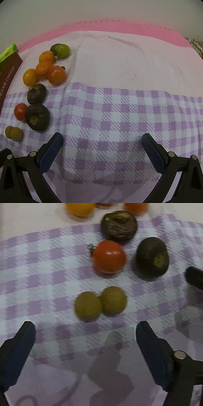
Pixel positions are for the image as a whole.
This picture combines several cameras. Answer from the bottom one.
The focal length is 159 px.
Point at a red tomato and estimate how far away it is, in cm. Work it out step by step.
Position in the image: (109, 256)
Opposite edges: (109, 240), (109, 274)
Apparent span = 274 − 240 = 34 px
Physical span ≈ 3.1 cm
Distance = focal length × physical span / apparent span = 159 × 3.1 / 34 = 14.5 cm
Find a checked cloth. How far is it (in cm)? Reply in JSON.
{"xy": [41, 271], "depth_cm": 15.4}
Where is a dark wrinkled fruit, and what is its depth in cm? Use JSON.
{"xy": [151, 258], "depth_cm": 13.8}
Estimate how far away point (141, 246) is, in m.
0.140
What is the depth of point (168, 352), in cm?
7.1
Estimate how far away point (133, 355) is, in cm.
13.3
